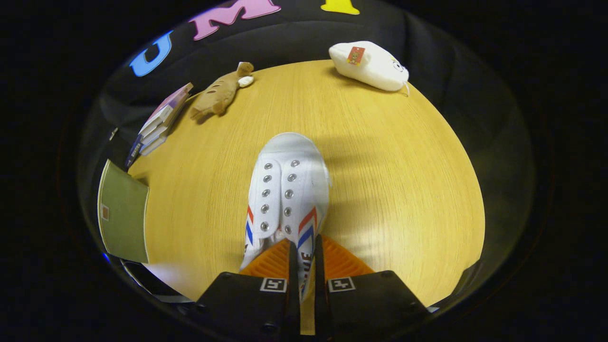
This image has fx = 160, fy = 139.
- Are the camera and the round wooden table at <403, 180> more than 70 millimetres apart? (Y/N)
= Y.
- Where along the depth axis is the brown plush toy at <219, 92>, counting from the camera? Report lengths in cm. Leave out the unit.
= 29.2
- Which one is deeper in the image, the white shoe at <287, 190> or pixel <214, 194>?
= pixel <214, 194>
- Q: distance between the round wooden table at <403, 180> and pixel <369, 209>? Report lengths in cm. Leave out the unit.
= 6.7
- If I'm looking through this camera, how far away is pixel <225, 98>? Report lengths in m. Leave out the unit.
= 0.307
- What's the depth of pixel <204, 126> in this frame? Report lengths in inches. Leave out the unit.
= 12.9
